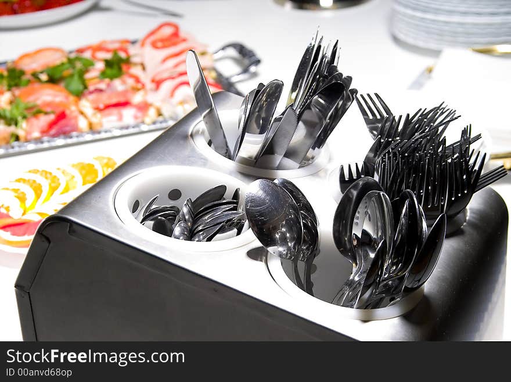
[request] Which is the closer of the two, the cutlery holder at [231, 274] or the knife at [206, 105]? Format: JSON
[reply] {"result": "cutlery holder"}
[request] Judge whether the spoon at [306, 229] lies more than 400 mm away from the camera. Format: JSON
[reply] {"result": true}
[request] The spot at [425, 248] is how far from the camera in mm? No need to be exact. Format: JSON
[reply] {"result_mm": 634}
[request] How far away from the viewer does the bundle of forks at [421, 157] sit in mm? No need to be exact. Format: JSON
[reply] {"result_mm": 704}
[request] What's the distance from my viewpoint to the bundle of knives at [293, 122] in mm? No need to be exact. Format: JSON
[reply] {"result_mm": 750}
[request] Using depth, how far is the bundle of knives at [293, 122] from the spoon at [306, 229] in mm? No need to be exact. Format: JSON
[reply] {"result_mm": 103}
